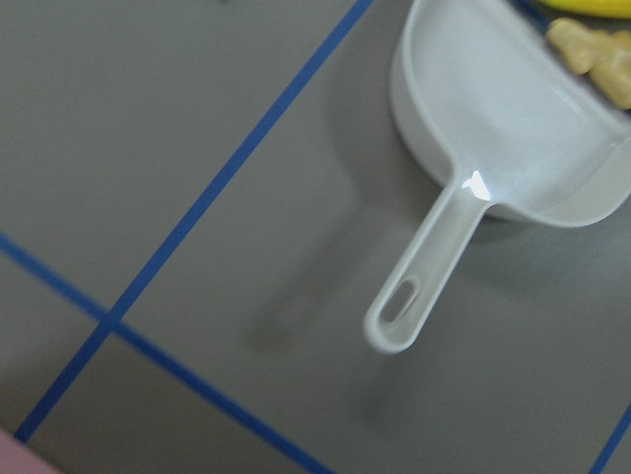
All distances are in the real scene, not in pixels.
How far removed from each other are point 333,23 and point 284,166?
0.393ft

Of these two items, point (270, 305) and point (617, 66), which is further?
point (617, 66)

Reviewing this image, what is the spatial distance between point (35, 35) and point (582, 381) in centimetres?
50.6

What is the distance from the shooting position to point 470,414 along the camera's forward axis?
1.216 ft

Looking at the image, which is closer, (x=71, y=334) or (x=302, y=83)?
(x=71, y=334)

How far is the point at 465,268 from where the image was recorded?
37.3cm

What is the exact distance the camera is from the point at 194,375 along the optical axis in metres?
0.336

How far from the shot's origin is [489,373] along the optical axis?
37.4 centimetres

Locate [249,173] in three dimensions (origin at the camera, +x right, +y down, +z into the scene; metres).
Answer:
(-0.050, -0.050, 0.347)

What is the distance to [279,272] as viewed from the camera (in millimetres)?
349

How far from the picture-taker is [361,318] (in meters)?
0.358

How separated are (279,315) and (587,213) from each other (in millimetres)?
247

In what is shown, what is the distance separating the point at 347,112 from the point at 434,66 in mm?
82

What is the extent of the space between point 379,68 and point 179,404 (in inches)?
11.72

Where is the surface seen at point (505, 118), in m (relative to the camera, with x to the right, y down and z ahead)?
(0.157, -0.101, 0.380)

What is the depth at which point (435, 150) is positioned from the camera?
1.065ft

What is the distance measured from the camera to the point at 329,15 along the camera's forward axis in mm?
359

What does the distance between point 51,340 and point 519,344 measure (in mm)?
359

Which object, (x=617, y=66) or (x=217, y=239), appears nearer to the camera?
(x=217, y=239)

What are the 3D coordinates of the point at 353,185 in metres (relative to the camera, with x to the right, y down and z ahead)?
(0.029, -0.043, 0.359)

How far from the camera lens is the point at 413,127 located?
0.332m
